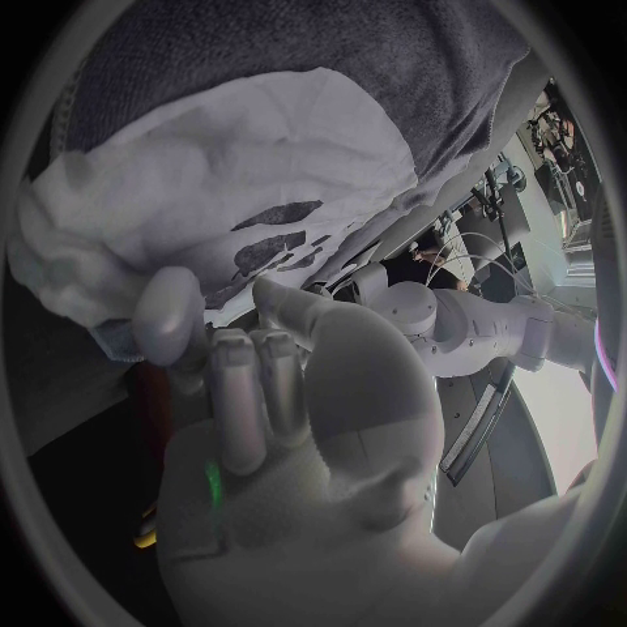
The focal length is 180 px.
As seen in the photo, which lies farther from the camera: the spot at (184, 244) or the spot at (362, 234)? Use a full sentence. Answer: Comparing the spot at (184, 244) with the spot at (362, 234), the object at greater depth is the spot at (362, 234).
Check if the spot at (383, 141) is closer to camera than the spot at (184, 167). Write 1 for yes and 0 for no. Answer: 0
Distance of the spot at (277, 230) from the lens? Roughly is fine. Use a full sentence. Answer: The spot at (277, 230) is at a depth of 10 cm.
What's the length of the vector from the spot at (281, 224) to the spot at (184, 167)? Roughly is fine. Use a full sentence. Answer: In the real scene, the spot at (281, 224) and the spot at (184, 167) are separated by 7 cm, point to point.
